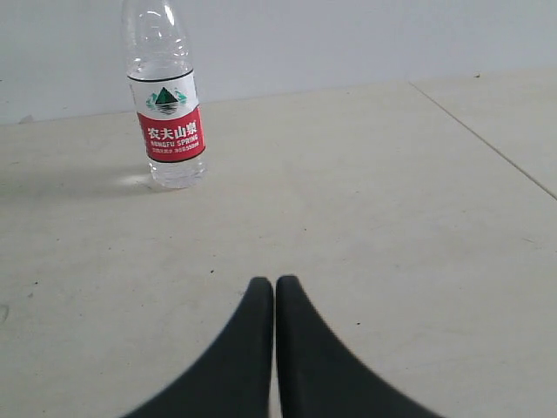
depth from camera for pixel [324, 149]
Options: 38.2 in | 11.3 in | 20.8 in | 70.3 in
20.8 in
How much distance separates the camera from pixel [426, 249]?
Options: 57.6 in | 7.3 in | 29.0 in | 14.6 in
14.6 in
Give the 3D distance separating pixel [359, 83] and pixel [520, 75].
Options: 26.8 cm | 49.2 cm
26.8 cm
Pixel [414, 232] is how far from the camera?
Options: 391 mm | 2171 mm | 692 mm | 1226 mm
391 mm
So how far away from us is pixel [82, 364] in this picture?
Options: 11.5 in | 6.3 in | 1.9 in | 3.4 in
11.5 in
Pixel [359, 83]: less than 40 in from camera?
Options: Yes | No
Yes
